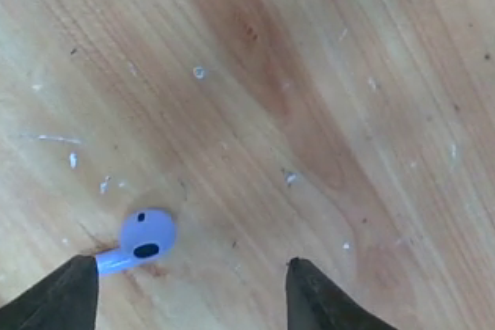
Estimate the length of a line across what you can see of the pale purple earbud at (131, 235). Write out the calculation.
Physical size ~ 1.2 cm
Opposite edges: (124, 222), (144, 261)
Size in pixels = sqrt((144 - 124)**2 + (261 - 222)**2) = 44 px
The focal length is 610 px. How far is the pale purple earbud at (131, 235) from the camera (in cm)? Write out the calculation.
Distance from the camera = focal length * physical size / size in pixels = 610 * 1.2 / 44 = 16.6 cm
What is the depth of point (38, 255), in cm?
17.3
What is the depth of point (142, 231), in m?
0.166
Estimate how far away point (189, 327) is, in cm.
19.1
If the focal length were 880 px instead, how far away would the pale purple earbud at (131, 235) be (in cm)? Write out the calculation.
Distance from the camera = focal length * physical size / size in pixels = 880 * 1.2 / 44 = 24.0 cm
